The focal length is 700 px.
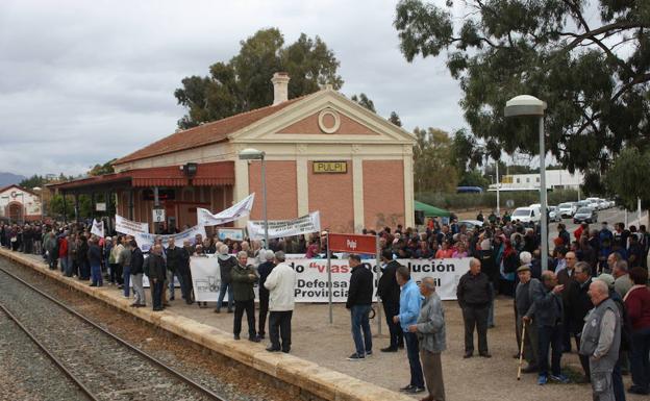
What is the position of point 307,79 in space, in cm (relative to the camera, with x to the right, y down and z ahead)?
(-150, -1055, 6100)

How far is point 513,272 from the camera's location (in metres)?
14.7

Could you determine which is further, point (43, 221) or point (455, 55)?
point (43, 221)

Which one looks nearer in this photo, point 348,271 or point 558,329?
point 558,329

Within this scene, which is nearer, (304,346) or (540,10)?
(304,346)

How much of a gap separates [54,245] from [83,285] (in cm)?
638

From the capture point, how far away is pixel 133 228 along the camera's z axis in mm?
19016

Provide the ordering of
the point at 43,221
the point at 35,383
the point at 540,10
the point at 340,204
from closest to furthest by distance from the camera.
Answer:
the point at 35,383
the point at 540,10
the point at 340,204
the point at 43,221

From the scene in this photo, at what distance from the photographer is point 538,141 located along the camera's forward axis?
48.0ft

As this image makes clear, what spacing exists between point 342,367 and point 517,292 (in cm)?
285

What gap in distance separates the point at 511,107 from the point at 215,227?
20615mm

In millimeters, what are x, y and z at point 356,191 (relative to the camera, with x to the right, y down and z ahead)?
(1547, -457, 34031)

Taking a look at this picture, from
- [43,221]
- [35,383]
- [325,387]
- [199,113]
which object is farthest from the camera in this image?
[199,113]

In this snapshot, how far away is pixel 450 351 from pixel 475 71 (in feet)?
24.2

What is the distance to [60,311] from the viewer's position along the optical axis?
19469 mm

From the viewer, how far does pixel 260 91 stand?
60469mm

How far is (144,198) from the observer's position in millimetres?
31328

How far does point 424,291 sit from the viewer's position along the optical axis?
27.9 feet

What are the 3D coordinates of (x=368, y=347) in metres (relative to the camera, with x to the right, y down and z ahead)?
(0.70, 2.37, 11.29)

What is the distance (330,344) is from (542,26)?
874 cm

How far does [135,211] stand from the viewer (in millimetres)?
42250

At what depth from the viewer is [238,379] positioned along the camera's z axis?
452 inches

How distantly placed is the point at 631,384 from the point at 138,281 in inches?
474
